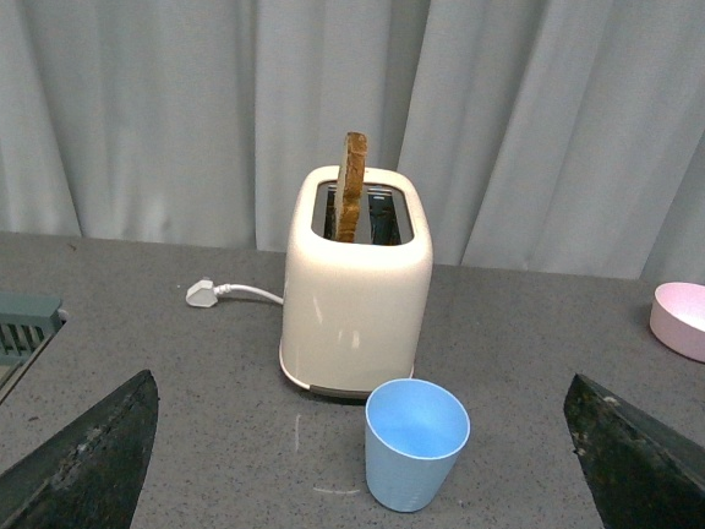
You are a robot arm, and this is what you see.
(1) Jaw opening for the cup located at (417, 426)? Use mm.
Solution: About 73 mm
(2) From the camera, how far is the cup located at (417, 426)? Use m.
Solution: About 0.407 m
